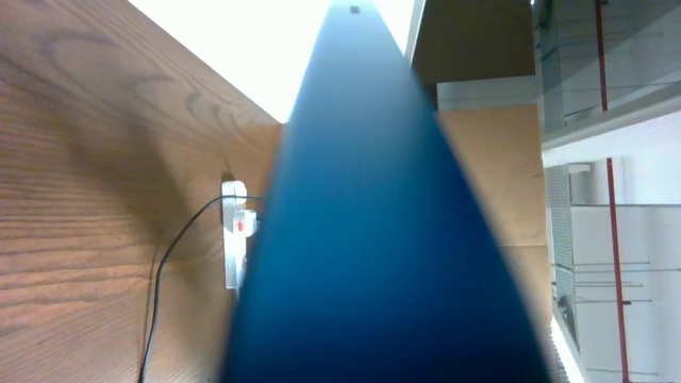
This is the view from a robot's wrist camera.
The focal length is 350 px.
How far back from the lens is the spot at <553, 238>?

120.6 in.

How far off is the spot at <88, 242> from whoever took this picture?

13.7 in.

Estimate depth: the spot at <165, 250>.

18.7 in.

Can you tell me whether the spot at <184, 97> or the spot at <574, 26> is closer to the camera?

The spot at <184, 97>.

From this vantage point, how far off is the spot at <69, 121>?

13.1 in.

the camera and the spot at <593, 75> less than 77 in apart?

No.

